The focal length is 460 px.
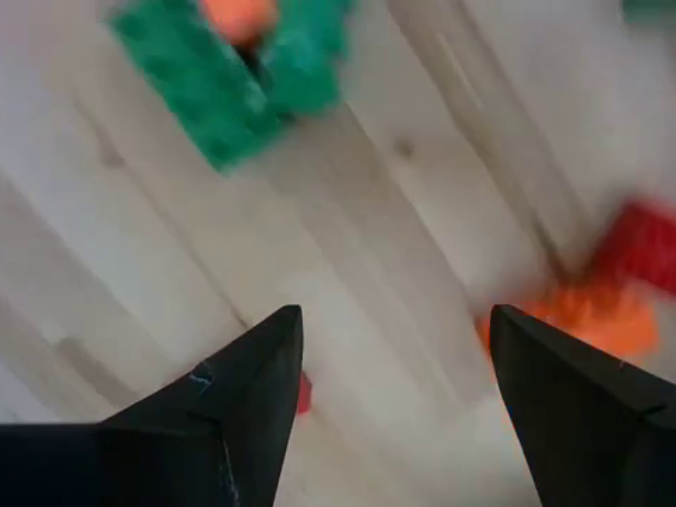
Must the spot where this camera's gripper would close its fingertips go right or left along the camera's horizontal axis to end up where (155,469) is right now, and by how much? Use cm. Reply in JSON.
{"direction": "left", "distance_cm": 3.4}

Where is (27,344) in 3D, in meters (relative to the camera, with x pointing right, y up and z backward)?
(-0.149, -0.044, -0.228)

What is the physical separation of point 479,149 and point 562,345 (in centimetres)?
11.8

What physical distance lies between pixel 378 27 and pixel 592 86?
3.36 inches

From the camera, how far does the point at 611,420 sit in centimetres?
6.3

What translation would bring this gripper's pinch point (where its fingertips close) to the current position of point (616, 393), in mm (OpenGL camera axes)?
(23, -3, 45)

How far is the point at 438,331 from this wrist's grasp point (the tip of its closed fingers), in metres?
0.108

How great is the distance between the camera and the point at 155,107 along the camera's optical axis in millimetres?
185

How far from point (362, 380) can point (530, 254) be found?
0.098 m

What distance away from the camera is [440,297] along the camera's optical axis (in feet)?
0.671

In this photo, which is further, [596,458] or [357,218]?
[357,218]

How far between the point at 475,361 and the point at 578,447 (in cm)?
14.7

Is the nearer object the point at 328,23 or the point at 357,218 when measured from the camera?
the point at 328,23

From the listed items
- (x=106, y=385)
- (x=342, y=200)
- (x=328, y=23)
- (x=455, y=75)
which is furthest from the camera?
(x=106, y=385)

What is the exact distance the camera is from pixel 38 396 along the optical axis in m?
0.238

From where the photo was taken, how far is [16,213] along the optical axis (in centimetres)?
20.5

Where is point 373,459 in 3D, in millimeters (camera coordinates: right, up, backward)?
(19, -107, -238)

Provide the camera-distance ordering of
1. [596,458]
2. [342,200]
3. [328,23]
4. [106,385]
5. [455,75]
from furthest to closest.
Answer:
1. [106,385]
2. [342,200]
3. [455,75]
4. [328,23]
5. [596,458]

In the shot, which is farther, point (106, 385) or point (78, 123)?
point (106, 385)

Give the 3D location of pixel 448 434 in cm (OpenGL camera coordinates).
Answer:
(5.6, -9.2, -23.0)

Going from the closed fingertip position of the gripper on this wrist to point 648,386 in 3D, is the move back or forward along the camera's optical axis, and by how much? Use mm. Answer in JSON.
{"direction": "back", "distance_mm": 43}

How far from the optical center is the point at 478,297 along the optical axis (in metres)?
0.203

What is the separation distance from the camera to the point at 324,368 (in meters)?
0.221

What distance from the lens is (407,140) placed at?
0.182 m

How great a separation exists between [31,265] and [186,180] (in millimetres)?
85

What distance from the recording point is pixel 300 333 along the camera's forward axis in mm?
104

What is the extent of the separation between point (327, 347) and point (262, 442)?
0.142m
